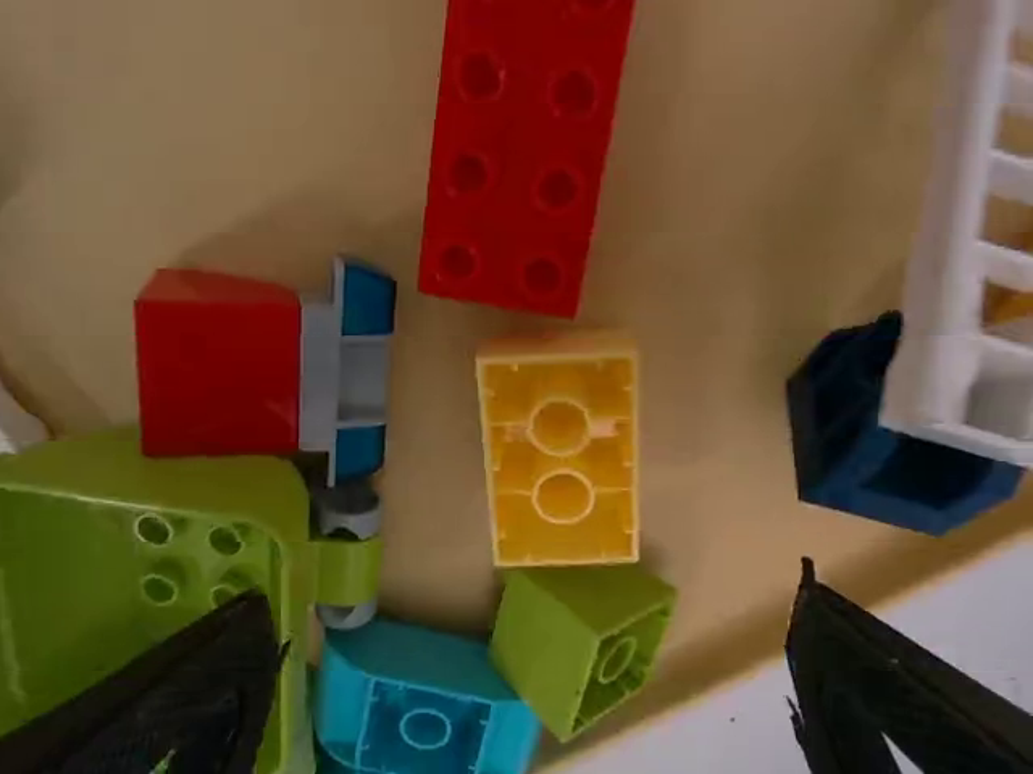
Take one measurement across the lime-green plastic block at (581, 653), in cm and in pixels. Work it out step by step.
Physical size ≈ 4.2 cm
Edges: (493, 657), (657, 651)
Size in the image = √((657 − 493)² + (657 − 651)²) = 164 px
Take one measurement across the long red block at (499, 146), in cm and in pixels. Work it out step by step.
Physical size ≈ 3.2 cm
Edges: (433, 138), (606, 160)
Size in the image = √((606 − 433)² + (160 − 138)²) = 174 px
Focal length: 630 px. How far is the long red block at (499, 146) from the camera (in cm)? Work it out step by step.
Depth = focal length × physical size / size in the image = 630 × 3.2 / 174 = 11.6 cm
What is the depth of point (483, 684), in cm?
15.5
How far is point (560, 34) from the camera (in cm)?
10.9
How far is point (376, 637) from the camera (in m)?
0.16
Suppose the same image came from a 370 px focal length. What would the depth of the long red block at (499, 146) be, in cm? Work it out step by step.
Depth = focal length × physical size / size in the image = 370 × 3.2 / 174 = 6.8 cm
